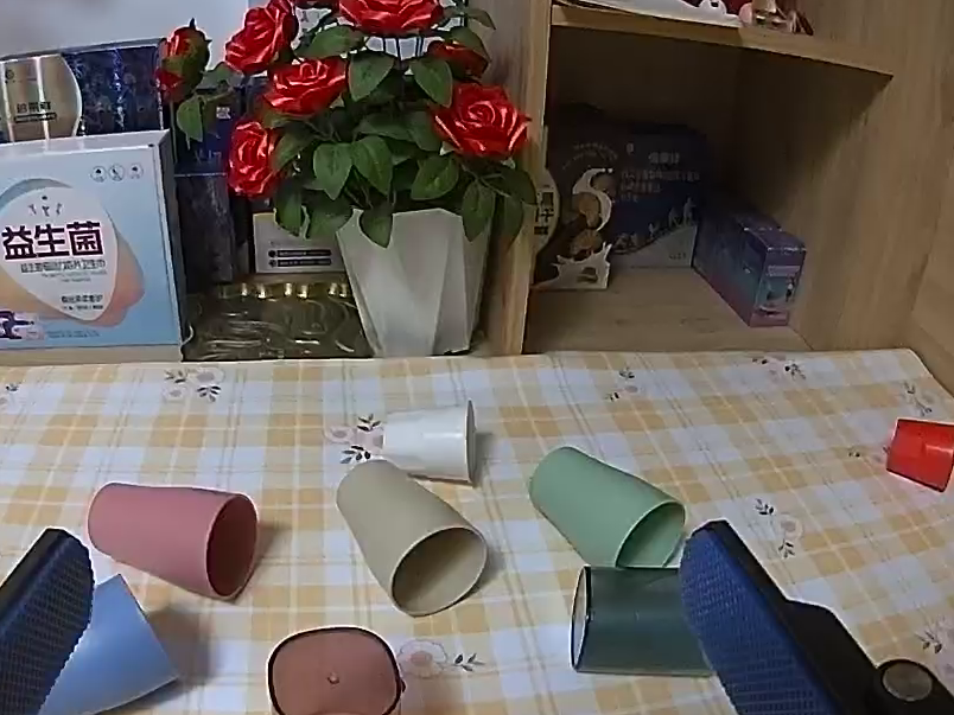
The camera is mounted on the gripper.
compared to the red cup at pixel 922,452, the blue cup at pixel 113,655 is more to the left in this shot.
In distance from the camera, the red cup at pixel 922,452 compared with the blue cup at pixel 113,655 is farther.
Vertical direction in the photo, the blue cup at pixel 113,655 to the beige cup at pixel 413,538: up.
